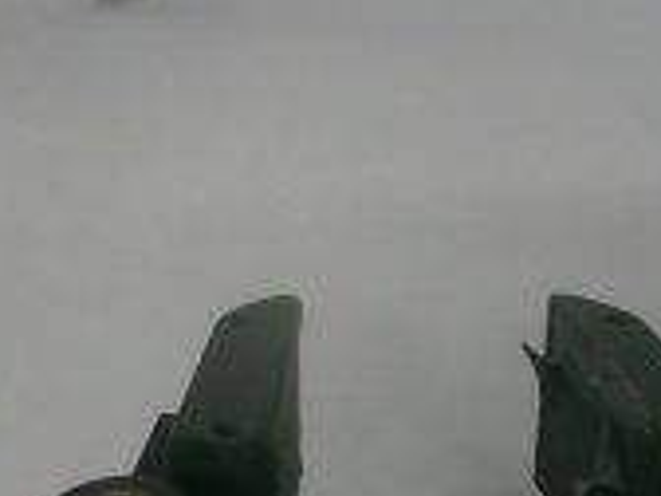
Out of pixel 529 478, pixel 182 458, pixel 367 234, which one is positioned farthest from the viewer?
pixel 367 234

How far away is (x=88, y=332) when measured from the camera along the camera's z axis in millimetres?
166

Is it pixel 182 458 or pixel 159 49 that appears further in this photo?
pixel 159 49

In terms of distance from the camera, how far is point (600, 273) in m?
0.142

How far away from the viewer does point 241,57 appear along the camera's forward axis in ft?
0.674

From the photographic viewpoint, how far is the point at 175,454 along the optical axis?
0.075 m

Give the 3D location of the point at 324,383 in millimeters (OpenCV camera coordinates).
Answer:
(-1, 23, 144)

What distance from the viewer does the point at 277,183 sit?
176 mm

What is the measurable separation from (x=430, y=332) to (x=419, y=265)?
0.015m

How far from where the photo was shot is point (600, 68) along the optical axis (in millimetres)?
171

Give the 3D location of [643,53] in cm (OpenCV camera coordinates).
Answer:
(6.2, -3.8, 17.0)

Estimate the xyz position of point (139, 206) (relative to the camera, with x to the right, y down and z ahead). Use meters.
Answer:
(-0.040, -0.008, 0.183)

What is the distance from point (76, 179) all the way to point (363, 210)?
2.79 inches

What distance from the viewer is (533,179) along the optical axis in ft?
0.520

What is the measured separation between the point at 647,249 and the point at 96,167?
120 mm

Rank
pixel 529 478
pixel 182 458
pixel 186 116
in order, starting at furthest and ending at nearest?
pixel 186 116, pixel 529 478, pixel 182 458

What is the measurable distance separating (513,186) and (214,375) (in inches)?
3.50

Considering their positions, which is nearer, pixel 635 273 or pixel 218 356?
pixel 218 356

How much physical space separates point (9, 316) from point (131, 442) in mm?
47

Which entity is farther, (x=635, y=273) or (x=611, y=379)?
(x=635, y=273)

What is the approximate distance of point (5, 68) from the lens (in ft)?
0.761

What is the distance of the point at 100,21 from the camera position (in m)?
0.233
